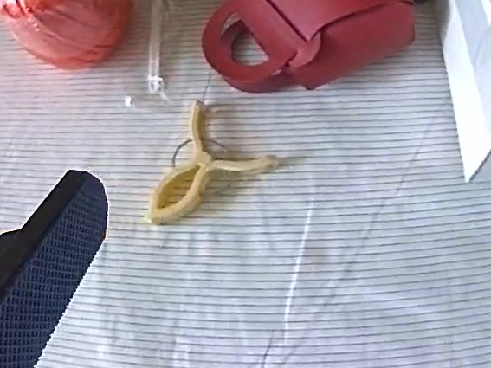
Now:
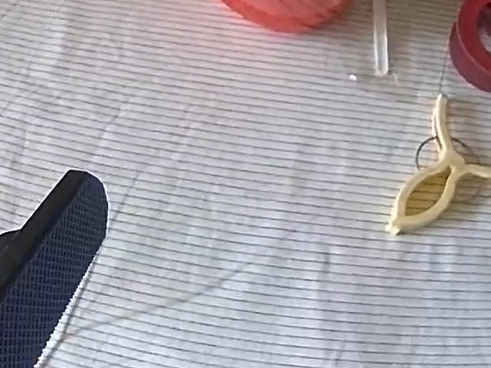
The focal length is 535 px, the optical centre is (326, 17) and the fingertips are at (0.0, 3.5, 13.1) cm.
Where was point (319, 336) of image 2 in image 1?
[99, 310]
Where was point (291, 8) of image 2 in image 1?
[63, 51]
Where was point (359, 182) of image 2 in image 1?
[131, 184]
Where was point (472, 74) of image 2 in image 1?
[227, 79]
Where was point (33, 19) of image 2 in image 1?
out of view
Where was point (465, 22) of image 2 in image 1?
[211, 34]
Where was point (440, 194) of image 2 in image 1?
[189, 189]
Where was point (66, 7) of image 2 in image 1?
out of view
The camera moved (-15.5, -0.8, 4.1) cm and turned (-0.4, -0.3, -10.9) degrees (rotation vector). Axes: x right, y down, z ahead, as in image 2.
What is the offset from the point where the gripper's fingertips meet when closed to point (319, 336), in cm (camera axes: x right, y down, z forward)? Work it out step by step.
Match in image 1: (99, 310)
Lens distortion: too large to triangulate
Depth: about 21.6 cm
Right of the camera: about -0.3 cm
Down from the camera: about 14.8 cm
From the fingertips = (right, down, depth) - fingertips = (-0.3, 14.8, 21.6) - (0.0, 3.5, 13.1) = (-0.3, 11.3, 8.5) cm
Would the fingertips close on that exact spot? no
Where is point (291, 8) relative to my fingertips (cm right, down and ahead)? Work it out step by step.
Match in image 1: (63, 51)
Lens distortion: too large to triangulate
Depth: about 28.5 cm
Right of the camera = (x - centre x) * depth / focal length = (291 - 326) * 28.5 / 535 = -1.9 cm
Down from the camera = (y - centre y) * depth / focal length = (8 - 17) * 28.5 / 535 = -0.5 cm
From the fingertips = (right, down, depth) - fingertips = (-1.9, -0.5, 28.5) - (0.0, 3.5, 13.1) = (-1.9, -4.0, 15.4) cm
Would the fingertips close on that exact spot? no
